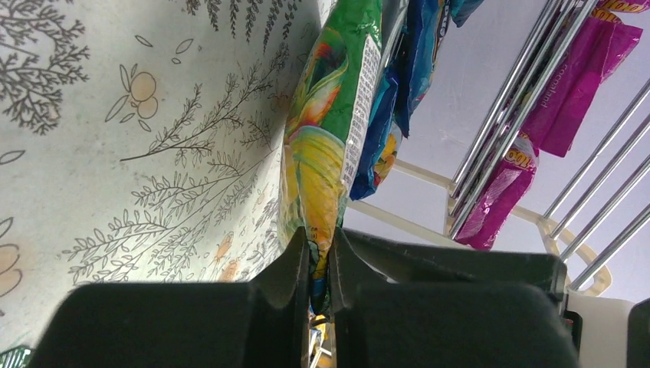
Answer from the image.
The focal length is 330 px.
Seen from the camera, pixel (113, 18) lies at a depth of 9cm.
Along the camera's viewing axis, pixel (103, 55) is 9cm out.
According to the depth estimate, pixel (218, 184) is 18cm from the camera.
